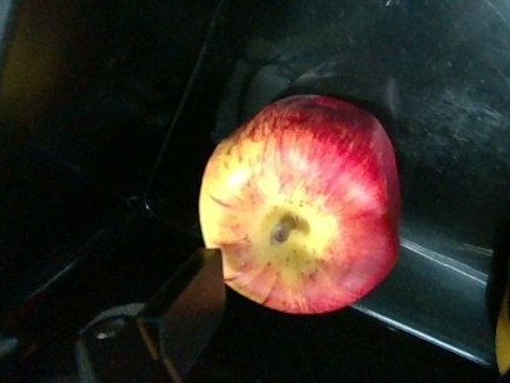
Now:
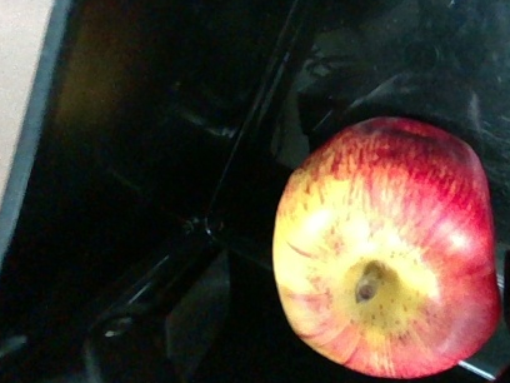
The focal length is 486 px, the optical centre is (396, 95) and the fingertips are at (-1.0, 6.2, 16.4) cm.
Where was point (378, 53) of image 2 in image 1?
[300, 42]
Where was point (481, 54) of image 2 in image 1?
[389, 41]
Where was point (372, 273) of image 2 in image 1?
[284, 221]
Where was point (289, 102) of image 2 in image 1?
[221, 88]
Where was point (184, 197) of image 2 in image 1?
[121, 174]
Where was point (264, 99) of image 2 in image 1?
[195, 85]
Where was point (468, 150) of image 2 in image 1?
[373, 121]
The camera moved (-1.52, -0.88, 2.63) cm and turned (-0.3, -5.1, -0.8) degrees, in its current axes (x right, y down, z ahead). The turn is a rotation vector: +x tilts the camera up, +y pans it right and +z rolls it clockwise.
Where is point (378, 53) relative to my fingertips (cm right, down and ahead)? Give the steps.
In image 1: (300, 42)
Lens distortion: small
Corrected for the turn = (300, 42) rotated by (0.3, 5.1, 0.8) degrees = (345, 39)
Parallax in x = 345 - 378 = -33 px
Pixels from centre = 345 - 396 = -51 px
Depth = (focal length × move right - pixels from centre × move ahead) / parallax = (486 × (-1.52) - (-51) × 2.63) / (-33) = (-738.72 - (-134.13)) / (-33) = -604.59 / (-33) = 18.3 cm
Right of the camera = (x - centre x) × depth / focal length = (378 - 396) × 18.3 / 486 = -0.7 cm
Down from the camera = (y - centre y) × depth / focal length = (53 - 95) × 18.3 / 486 = -1.6 cm
Offset = (right, down, depth) - fingertips = (-0.7, -1.6, 18.3) - (-1.0, 6.2, 16.4) = (0.3, -7.8, 1.9) cm
Would closing now pinch that exact spot? no
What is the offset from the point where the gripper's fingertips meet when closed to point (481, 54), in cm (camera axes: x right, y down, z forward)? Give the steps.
In image 1: (389, 41)
Lens distortion: small
Corrected for the turn = (389, 41) rotated by (0.3, 5.1, 0.8) degrees = (433, 38)
Parallax in x = 433 - 481 = -48 px
Pixels from centre = 433 - 396 = 37 px
Depth = (focal length × move right - pixels from centre × move ahead) / parallax = (486 × (-1.52) - 37 × 2.63) / (-48) = (-738.72 - 97.31) / (-48) = -836.03 / (-48) = 17.4 cm
Right of the camera = (x - centre x) × depth / focal length = (481 - 396) × 17.4 / 486 = 3.0 cm
Down from the camera = (y - centre y) × depth / focal length = (54 - 95) × 17.4 / 486 = -1.5 cm
Offset = (right, down, depth) - fingertips = (3.0, -1.5, 17.4) - (-1.0, 6.2, 16.4) = (4.0, -7.7, 1.0) cm
Would closing now pinch that exact spot? no
